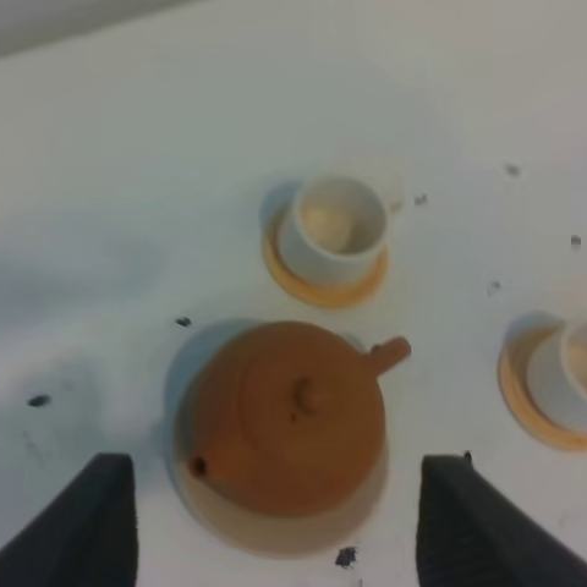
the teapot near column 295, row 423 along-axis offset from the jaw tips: 156 mm
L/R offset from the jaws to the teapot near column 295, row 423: Right: 10 mm
